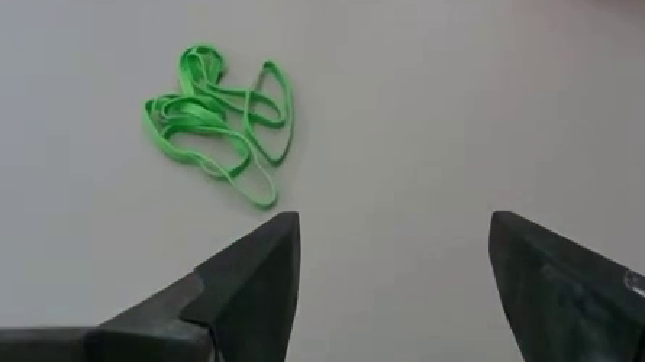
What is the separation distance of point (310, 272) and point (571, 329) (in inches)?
6.91

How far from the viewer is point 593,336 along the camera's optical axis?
67mm

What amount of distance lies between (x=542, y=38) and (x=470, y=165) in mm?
167

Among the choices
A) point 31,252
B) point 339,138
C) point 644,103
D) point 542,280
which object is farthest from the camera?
point 644,103

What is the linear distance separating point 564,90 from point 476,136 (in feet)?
0.330

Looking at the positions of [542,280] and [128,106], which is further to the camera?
[128,106]

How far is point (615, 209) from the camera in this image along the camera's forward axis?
290mm

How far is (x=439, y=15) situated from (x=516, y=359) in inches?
10.48

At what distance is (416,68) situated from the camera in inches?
13.13

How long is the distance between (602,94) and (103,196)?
0.354 m

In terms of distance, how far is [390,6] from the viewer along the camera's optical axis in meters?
0.369

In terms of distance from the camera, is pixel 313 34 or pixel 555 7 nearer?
pixel 313 34

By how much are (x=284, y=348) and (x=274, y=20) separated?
289 millimetres

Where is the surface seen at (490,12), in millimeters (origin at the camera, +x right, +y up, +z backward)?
(144, 145, -386)

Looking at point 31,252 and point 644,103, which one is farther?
point 644,103

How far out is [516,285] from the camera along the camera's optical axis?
0.091 m

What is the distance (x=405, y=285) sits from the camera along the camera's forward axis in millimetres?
243

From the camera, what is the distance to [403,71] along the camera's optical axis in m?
0.329

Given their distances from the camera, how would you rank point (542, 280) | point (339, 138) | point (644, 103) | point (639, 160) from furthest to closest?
1. point (644, 103)
2. point (639, 160)
3. point (339, 138)
4. point (542, 280)

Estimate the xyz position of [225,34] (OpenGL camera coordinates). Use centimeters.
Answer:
(-6.7, 10.2, -32.5)

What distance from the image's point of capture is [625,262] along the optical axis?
0.269 m

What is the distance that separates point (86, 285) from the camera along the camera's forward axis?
0.223m

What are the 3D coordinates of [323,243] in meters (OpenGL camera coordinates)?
(0.001, -0.033, -0.250)
